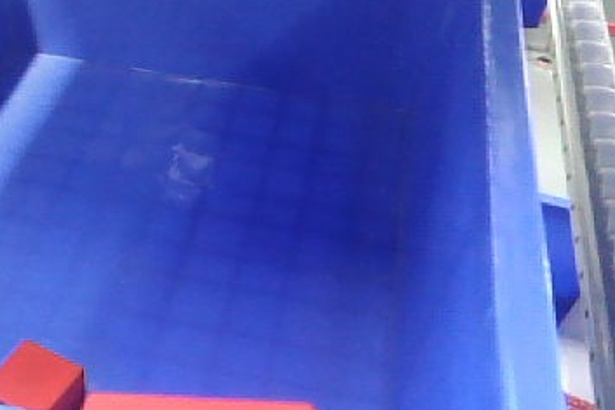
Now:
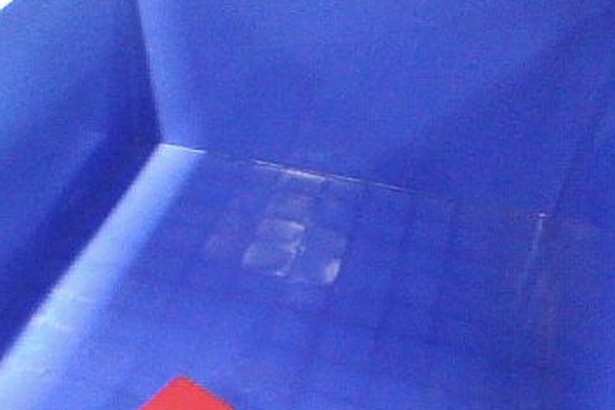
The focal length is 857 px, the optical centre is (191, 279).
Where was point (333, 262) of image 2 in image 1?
[207, 161]
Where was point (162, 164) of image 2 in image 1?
[41, 73]
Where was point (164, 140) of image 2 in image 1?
[42, 49]
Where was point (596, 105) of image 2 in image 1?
[439, 1]
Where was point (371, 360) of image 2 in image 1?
[241, 247]
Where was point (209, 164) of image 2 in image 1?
[88, 72]
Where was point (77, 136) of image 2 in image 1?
out of view
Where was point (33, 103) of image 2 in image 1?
out of view
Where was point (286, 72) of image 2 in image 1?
out of view
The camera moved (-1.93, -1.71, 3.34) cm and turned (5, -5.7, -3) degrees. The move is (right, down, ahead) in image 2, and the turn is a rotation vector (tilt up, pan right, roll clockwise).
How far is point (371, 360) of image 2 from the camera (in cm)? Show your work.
Match in image 1: (241, 247)
Lens distortion: small
Without the rotation = (241, 247) rotated by (-5, 5.7, 3) degrees = (327, 327)
Disparity in x = 327 − 371 = -44 px
Pixels from centre = 327 − 191 = 136 px
Depth = (focal length × move right − pixels from centre × move ahead) / disparity = (857 × (-1.93) − 136 × 3.34) / (-44) = (-1654.01 − 454.24) / (-44) = -2108.25 / (-44) = 47.9 cm
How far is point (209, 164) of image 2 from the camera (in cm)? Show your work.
Match in image 1: (88, 72)
Lens distortion: small
Without the rotation = (88, 72) rotated by (-5, 5.7, 3) degrees = (184, 148)
Disparity in x = 184 − 209 = -25 px
Pixels from centre = 184 − 191 = -7 px
Depth = (focal length × move right − pixels from centre × move ahead) / disparity = (857 × (-1.93) − (-7) × 3.34) / (-25) = (-1654.01 − (-23.38)) / (-25) = -1630.63 / (-25) = 65.2 cm
